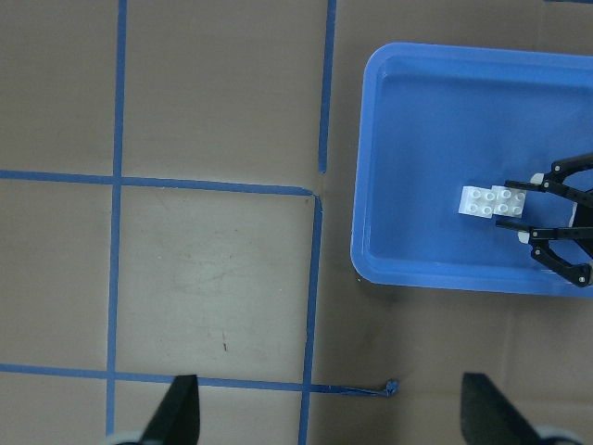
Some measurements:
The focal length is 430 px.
(1) Where along the depth axis is the surface at x=132, y=224, counting from the camera? Tell me briefly.
Solution: The surface at x=132, y=224 sits about 514 mm away.
(2) Need depth of the surface at x=47, y=414 from the camera. Tell me briefly.
Solution: That's 532 mm.
(3) I'm checking: the surface at x=191, y=244 further than 320 mm from the camera? Answer yes or no.
Solution: Yes
(4) Measure how far the surface at x=47, y=414 and the surface at x=294, y=357 are from each other. Tell me briefly.
Solution: About 316 mm apart.
(5) Is the surface at x=298, y=151 in excess of 1000 mm from the lens? Answer yes or no.
Solution: No
(6) What's the spatial distance between the surface at x=132, y=224 and the surface at x=298, y=151? Tell me briefly.
Solution: Just about 217 mm.
(7) Give me the range from the camera to the surface at x=294, y=357. Tell me briefly.
Solution: Approximately 523 mm.
